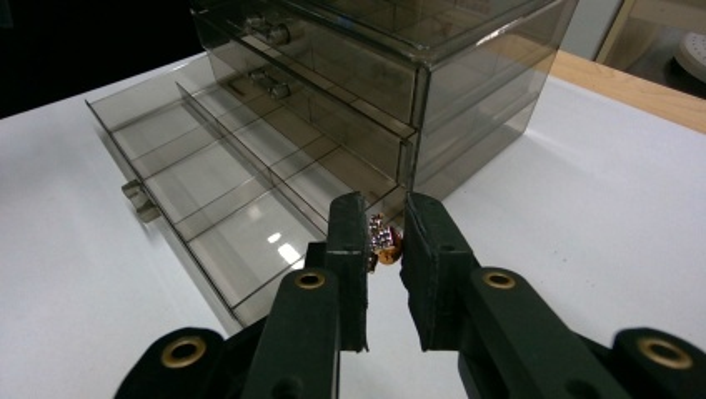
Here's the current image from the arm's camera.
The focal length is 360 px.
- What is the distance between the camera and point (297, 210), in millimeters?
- approx. 229 millimeters
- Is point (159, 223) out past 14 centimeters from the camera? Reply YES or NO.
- YES
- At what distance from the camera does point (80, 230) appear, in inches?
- approx. 8.8 inches
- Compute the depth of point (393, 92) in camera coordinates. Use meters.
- approx. 0.161 meters
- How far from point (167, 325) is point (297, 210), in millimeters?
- approx. 94 millimeters
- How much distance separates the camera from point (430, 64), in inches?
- approx. 5.5 inches
